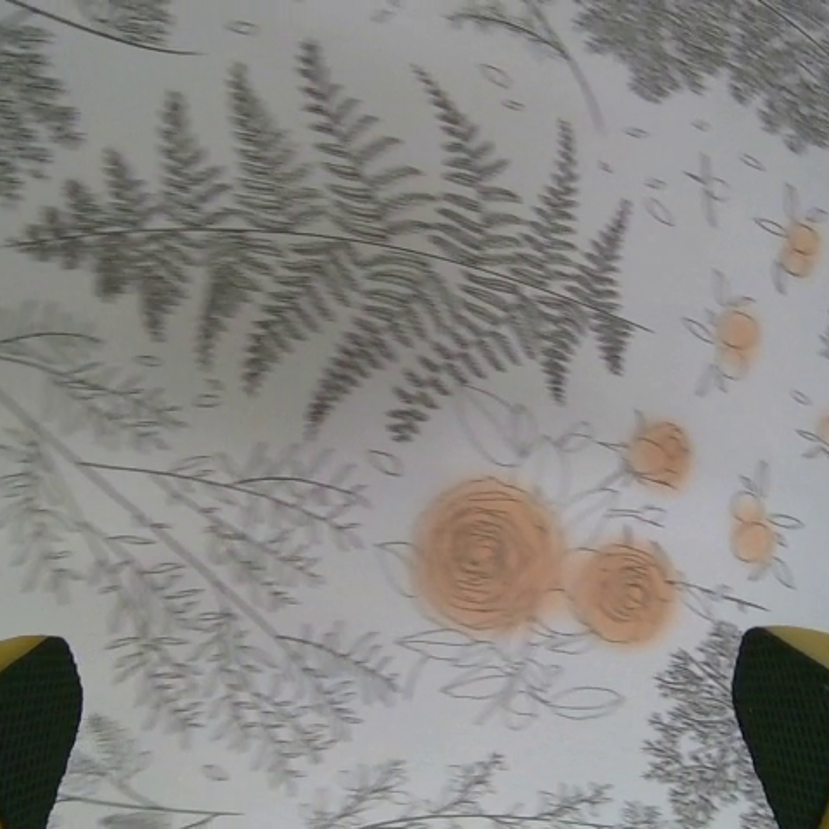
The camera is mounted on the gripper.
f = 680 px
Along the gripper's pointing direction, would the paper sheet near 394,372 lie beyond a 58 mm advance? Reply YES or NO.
YES.
